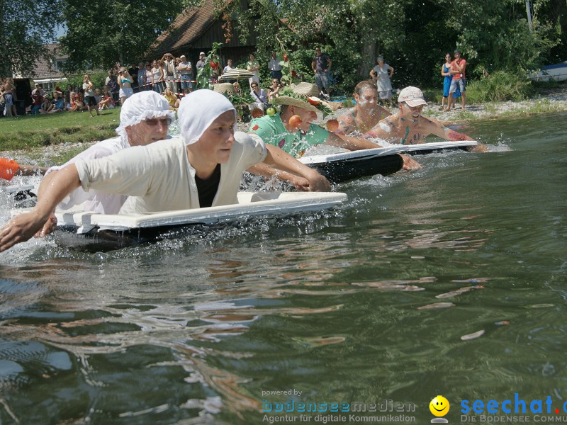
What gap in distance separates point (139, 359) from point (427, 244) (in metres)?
2.37

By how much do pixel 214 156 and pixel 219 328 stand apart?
74.1 inches

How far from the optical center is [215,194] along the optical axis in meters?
5.26

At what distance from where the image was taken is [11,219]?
4.07m

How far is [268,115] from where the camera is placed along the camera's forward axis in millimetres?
8178

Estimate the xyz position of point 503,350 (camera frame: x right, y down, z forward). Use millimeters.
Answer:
(851, 533, 2768)

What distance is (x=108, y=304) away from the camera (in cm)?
369

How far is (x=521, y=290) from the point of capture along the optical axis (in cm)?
346

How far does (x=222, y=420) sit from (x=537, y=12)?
27.0 meters

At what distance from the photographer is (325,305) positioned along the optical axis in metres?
3.40

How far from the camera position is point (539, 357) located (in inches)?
106

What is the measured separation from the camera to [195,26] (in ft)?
121

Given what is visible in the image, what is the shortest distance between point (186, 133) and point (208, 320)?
5.93 feet

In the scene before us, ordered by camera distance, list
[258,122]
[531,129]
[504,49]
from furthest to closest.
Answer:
[504,49], [531,129], [258,122]

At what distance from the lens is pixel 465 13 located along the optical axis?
2196 centimetres

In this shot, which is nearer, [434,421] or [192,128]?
[434,421]

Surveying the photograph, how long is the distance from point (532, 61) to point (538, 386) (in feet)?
68.0

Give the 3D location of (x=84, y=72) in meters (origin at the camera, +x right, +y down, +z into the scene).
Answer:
(-12.02, -8.46, 42.98)

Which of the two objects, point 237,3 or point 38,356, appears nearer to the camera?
point 38,356

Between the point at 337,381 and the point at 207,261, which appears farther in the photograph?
the point at 207,261

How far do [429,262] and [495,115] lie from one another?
48.9 feet

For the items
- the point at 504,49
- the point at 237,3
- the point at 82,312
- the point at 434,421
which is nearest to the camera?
the point at 434,421

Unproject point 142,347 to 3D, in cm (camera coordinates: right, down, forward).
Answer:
(-59, 56, 296)
